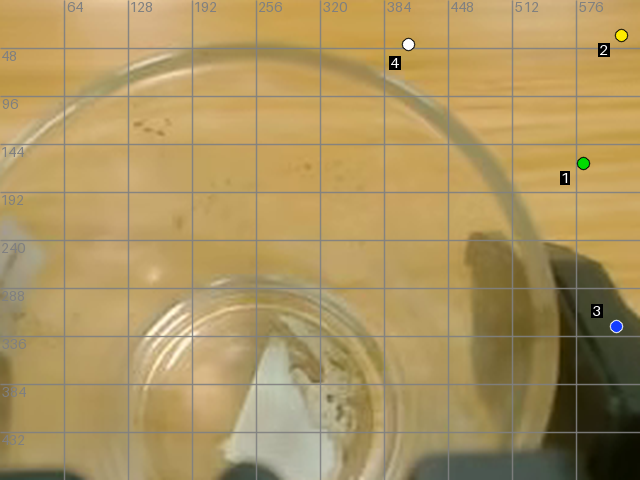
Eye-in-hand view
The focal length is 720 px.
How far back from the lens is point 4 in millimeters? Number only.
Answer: 198
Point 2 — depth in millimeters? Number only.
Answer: 201
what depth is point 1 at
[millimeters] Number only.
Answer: 186
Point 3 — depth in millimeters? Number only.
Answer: 97
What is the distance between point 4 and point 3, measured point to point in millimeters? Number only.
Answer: 119
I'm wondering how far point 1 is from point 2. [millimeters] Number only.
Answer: 39
